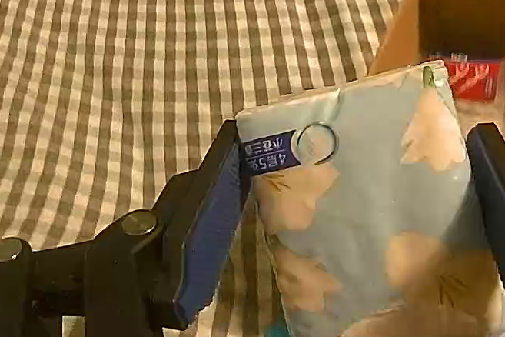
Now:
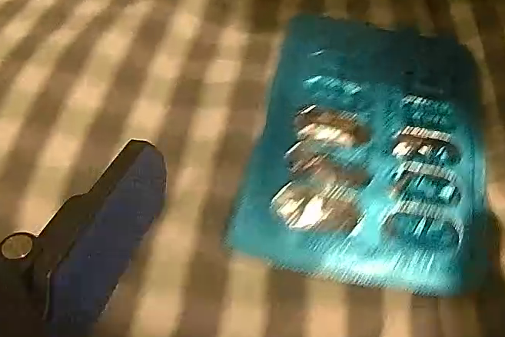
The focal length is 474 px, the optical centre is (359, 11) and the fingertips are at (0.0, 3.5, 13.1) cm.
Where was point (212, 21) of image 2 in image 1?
[218, 330]
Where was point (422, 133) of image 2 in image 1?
out of view
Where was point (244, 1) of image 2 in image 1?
[236, 314]
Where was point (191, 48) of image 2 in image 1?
out of view
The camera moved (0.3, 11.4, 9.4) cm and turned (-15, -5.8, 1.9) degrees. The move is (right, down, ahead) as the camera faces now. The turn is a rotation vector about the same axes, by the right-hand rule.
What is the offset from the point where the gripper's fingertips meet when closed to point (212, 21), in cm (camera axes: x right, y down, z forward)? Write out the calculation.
In image 1: (218, 330)
Lens distortion: too large to triangulate
Depth ≈ 16.3 cm
Right of the camera ≈ -5.2 cm
Down from the camera ≈ 0.4 cm
Offset = (right, down, depth) − fingertips = (-5.2, 0.4, 16.3) − (0.0, 3.5, 13.1) = (-5.2, -3.1, 3.2) cm
Would closing now pinch that exact spot? no
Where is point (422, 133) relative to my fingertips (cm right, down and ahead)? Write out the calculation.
In image 1: out of view, so can't triangulate
Depth ≈ 13.9 cm
Right of the camera = (x − centre x) × depth / focal length = (422 − 359) × 13.9 / 474 = 1.8 cm
Down from the camera = (y − centre y) × depth / focal length = (133 − 11) × 13.9 / 474 = 3.6 cm
Offset = (right, down, depth) − fingertips = (1.8, 3.6, 13.9) − (0.0, 3.5, 13.1) = (1.8, 0.1, 0.8) cm
Would closing now pinch that exact spot? maybe
